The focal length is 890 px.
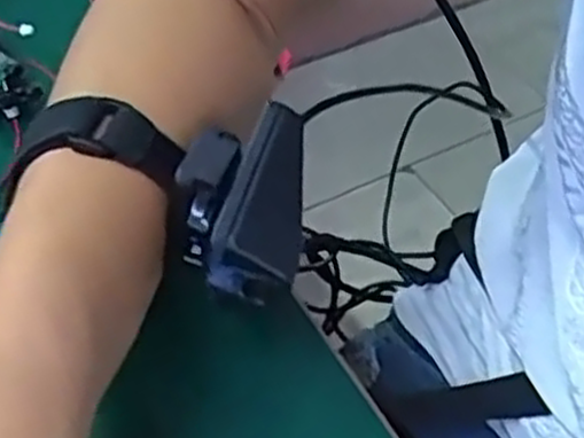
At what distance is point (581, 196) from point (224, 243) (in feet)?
0.50

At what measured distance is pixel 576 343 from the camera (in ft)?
1.23

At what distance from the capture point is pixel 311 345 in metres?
0.31

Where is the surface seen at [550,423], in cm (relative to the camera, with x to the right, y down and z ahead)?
(11.7, 9.3, 40.1)

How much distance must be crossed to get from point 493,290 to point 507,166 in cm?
8.2

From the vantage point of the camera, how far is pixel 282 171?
295mm

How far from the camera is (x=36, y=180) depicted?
0.899 feet

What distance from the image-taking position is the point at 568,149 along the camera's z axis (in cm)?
33.1

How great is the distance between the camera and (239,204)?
0.28 meters

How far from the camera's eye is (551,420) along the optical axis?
401mm

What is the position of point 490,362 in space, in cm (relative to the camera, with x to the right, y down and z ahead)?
(9.7, 7.0, 43.1)

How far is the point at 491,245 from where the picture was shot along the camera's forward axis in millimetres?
456

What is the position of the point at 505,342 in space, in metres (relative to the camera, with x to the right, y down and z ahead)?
(0.104, 0.060, 0.430)

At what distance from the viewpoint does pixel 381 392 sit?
44.4cm

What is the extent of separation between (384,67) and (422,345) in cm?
40.9
